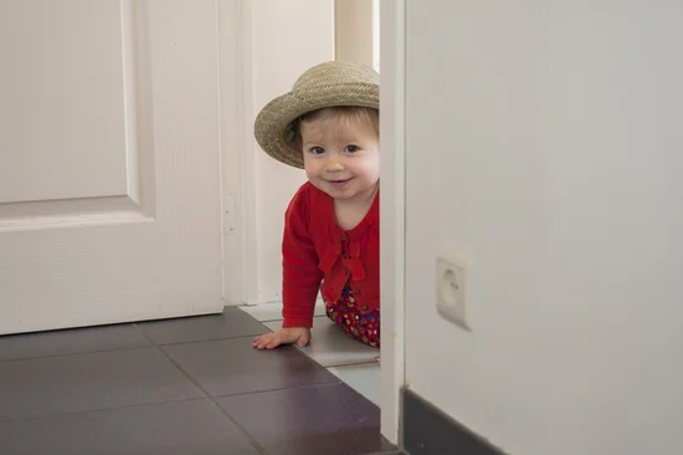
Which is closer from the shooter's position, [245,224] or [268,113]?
[268,113]

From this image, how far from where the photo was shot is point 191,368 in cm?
163

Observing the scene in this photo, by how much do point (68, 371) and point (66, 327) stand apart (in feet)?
0.93

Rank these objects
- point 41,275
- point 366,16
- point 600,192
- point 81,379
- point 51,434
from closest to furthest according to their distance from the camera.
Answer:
1. point 600,192
2. point 51,434
3. point 81,379
4. point 41,275
5. point 366,16

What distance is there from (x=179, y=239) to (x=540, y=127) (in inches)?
44.5

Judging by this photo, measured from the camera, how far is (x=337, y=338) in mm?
1832

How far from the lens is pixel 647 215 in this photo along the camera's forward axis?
0.79m

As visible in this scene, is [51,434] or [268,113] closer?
[51,434]

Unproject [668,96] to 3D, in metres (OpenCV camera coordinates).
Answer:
(0.25, -0.10, 0.76)

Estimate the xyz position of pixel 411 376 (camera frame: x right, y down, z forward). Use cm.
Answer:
(9, 19, 126)

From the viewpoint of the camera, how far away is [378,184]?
1773 mm

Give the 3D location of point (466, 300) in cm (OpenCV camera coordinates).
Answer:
(14, 8, 109)

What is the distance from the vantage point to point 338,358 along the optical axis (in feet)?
5.56

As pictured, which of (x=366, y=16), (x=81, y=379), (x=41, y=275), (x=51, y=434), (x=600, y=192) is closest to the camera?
(x=600, y=192)

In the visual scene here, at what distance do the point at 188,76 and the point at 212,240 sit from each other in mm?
327

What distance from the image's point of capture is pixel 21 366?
1653mm

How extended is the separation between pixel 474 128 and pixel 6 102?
106 centimetres

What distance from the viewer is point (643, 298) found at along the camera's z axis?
80 cm

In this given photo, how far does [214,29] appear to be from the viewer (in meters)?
1.93

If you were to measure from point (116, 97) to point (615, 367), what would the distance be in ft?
4.18

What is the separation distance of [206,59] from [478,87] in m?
0.99

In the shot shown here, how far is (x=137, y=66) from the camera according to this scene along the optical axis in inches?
74.3
